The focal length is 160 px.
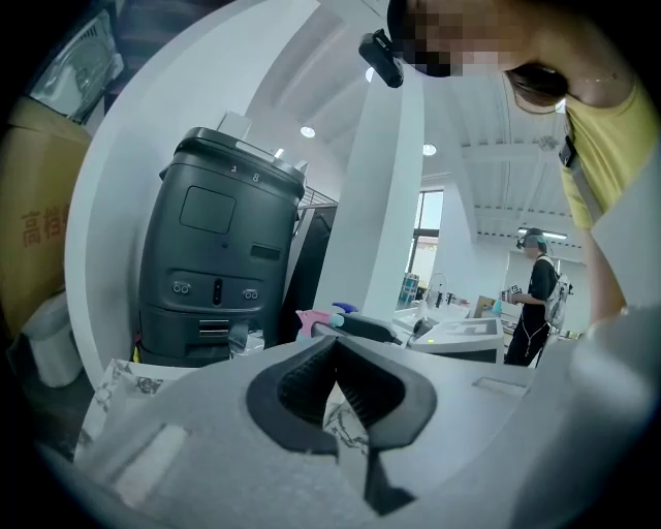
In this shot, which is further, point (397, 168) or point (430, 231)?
point (430, 231)

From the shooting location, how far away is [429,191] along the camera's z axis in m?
5.171

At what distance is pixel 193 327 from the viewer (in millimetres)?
387

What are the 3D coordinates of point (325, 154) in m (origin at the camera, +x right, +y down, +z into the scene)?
(-0.252, -4.140, 5.261)

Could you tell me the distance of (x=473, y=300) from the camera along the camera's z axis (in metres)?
3.788

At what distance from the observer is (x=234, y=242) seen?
454mm

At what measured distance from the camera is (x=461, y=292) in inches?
161.12

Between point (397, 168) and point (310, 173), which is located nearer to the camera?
point (397, 168)

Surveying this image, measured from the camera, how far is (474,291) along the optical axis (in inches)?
149.53

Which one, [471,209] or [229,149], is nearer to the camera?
[229,149]

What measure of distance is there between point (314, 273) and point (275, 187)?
46.4cm

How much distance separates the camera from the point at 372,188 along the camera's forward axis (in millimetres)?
468

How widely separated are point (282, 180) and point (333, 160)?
6.179 metres

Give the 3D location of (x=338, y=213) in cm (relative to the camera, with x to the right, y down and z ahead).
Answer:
(2.3, -19.1, 58.8)

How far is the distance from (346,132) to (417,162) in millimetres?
5640

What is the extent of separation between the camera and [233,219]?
17.27 inches

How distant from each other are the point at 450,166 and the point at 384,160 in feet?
6.693
